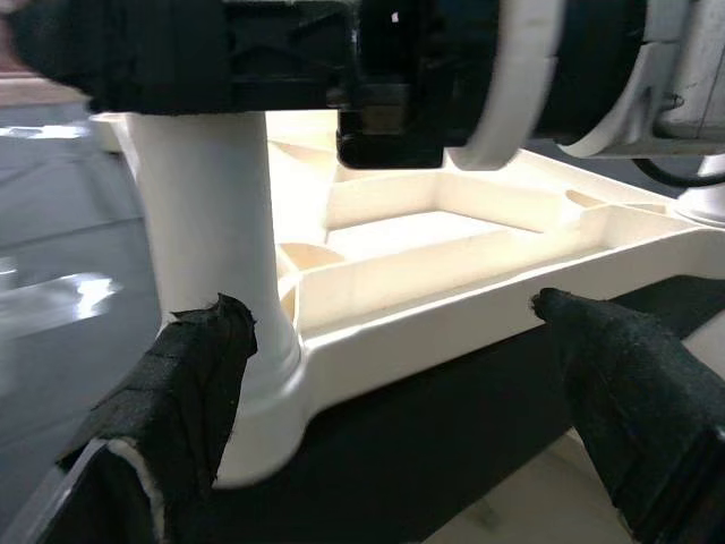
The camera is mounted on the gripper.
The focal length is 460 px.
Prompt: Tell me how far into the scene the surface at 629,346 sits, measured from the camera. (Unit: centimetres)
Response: Estimated at 7.4 centimetres.

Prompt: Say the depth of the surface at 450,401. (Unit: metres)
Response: That's 0.231 metres.

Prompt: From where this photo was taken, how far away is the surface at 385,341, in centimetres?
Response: 18.4 centimetres or so.

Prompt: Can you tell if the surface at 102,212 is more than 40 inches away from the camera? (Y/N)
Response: N

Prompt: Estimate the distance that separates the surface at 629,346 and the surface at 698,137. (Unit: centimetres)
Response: Estimated: 8.0 centimetres.

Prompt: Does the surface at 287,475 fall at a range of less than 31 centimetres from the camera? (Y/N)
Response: Y

